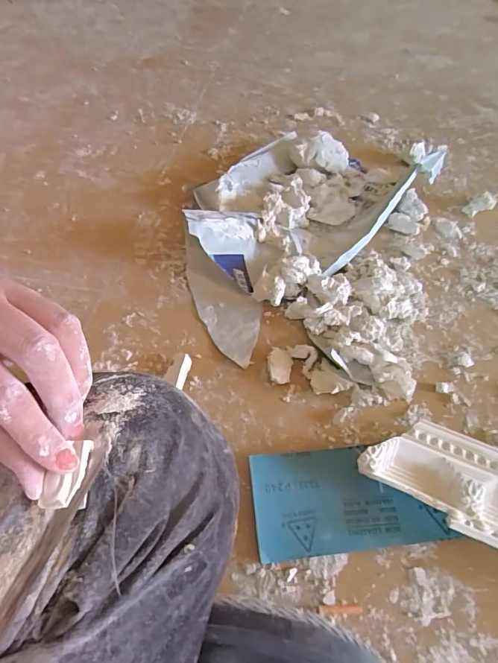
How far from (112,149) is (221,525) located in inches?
28.92

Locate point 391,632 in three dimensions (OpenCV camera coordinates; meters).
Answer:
(0.127, 0.268, 0.378)

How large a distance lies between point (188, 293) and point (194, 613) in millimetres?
417

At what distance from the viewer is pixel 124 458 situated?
0.696 ft

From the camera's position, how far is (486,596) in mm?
397

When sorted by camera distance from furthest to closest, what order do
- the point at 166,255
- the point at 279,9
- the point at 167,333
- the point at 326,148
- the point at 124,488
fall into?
the point at 279,9 → the point at 326,148 → the point at 166,255 → the point at 167,333 → the point at 124,488

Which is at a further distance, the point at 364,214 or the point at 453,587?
the point at 364,214

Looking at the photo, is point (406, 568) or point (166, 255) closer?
point (406, 568)

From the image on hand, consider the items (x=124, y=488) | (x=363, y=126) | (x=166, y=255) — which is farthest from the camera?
(x=363, y=126)

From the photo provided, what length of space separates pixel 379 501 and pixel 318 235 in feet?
1.309

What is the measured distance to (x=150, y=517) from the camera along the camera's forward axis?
20.3cm

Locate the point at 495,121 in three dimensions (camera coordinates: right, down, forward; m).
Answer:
(0.513, -0.437, 0.886)

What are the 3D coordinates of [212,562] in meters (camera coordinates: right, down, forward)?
(-0.020, 0.128, 0.235)

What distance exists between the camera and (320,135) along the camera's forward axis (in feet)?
2.416

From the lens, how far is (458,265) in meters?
0.643

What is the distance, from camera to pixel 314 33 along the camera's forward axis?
3.654 feet

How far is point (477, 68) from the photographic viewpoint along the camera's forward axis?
1047 millimetres

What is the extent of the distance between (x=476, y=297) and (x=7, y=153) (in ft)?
2.654

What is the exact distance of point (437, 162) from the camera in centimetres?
68.4

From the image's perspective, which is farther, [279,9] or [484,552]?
[279,9]

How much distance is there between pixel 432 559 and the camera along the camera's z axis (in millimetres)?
412

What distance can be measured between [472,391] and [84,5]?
1.331m

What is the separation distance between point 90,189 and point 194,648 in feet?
2.190
